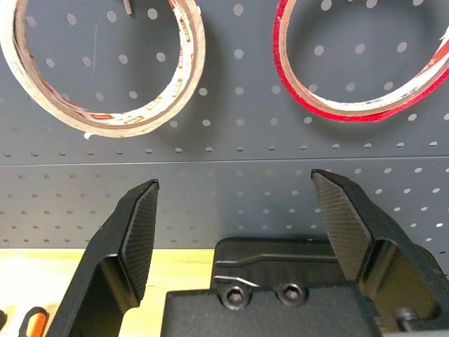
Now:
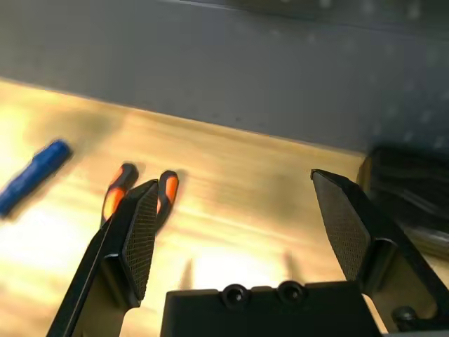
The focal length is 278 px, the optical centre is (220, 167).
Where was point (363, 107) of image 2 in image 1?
[208, 200]
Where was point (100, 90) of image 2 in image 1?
out of view
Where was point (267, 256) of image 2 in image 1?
out of view
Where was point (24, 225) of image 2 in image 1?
out of view
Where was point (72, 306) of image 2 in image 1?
on the gripper
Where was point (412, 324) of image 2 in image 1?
on the gripper
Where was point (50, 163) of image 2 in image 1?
out of view
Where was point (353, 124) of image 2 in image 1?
[208, 214]
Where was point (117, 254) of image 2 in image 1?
on the gripper
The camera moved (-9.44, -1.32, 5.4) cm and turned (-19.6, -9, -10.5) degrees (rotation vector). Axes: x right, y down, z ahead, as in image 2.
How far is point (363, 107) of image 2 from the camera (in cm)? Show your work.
Same point in image 1: (208, 200)
Lens distortion: small
With the camera's turn undone = (208, 200) rotated by (19.6, 9, 10.5) degrees = (255, 105)
Parallax in x = 255 - 363 = -108 px
Pixels from centre = 255 - 220 = 35 px
Depth = (focal length * move right - pixels from centre * move ahead) / parallax = (278 * (-9.44) - 35 * 5.4) / (-108) = (-2624.32 - 189) / (-108) = -2813.32 / (-108) = 26.0 cm
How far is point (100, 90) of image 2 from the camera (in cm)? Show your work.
Same point in image 1: out of view, so can't triangulate
Depth by eye ≈ 31.5 cm
